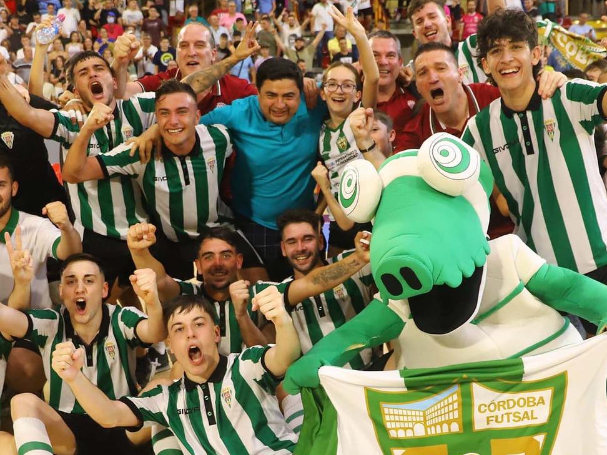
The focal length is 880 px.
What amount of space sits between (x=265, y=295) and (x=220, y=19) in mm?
14046

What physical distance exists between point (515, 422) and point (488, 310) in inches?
15.8

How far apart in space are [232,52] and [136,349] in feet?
6.25

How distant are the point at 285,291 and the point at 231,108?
4.30 ft

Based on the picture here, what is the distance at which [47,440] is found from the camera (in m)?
3.62

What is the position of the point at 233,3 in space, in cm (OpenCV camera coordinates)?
(-136, -431, 1727)

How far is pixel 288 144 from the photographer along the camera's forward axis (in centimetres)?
471

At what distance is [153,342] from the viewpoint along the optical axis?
3.97m

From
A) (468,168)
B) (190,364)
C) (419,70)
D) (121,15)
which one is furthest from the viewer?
(121,15)

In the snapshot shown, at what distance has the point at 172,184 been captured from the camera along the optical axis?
4634 mm

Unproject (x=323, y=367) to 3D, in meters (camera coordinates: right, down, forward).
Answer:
(0.07, 0.49, 3.06)

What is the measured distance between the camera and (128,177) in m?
4.71

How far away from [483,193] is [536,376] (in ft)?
2.13

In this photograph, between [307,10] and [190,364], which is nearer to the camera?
[190,364]

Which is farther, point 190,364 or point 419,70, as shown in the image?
point 419,70

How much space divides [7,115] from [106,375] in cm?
161

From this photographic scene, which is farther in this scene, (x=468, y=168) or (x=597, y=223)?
(x=597, y=223)

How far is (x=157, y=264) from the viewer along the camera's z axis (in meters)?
4.31

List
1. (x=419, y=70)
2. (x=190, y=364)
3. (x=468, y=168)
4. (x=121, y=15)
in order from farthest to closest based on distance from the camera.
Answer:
1. (x=121, y=15)
2. (x=419, y=70)
3. (x=190, y=364)
4. (x=468, y=168)

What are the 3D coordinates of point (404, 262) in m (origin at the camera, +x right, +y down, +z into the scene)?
(0.30, 0.11, 2.68)

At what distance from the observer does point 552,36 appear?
444cm

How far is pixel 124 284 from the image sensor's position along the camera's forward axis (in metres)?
4.86

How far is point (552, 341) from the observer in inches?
125
